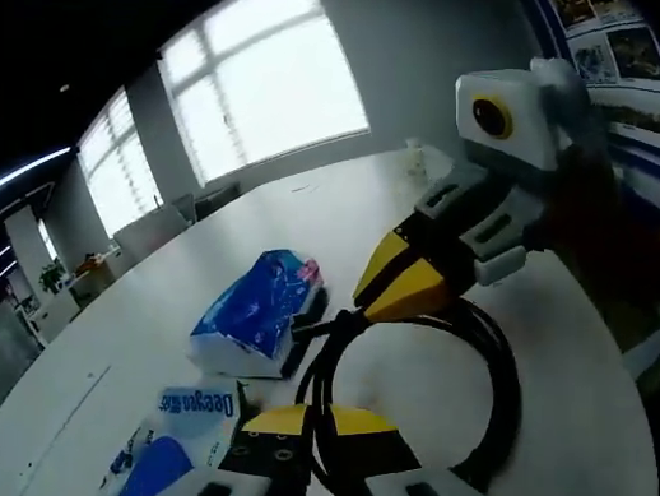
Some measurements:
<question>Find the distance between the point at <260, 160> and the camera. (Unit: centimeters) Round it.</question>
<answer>228</answer>
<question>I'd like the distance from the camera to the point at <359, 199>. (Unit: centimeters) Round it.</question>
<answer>61</answer>
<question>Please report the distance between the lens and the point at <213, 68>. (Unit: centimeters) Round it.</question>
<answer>198</answer>
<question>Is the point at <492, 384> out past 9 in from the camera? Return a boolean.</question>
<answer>false</answer>
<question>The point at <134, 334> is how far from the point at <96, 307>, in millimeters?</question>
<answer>456</answer>
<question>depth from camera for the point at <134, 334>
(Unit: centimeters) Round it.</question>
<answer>34</answer>
